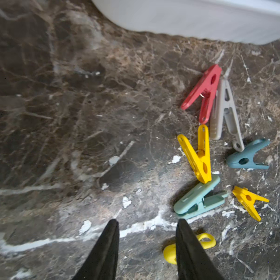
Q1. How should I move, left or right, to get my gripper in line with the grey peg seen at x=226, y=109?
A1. Right

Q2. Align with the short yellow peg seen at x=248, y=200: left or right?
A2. Right

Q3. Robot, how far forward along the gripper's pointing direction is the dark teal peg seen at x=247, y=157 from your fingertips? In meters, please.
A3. About 0.088 m

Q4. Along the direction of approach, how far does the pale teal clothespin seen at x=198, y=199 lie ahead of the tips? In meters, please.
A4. About 0.053 m

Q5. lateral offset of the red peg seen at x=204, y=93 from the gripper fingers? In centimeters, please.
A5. 6.0 cm right

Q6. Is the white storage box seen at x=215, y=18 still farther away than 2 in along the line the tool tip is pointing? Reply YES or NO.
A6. YES

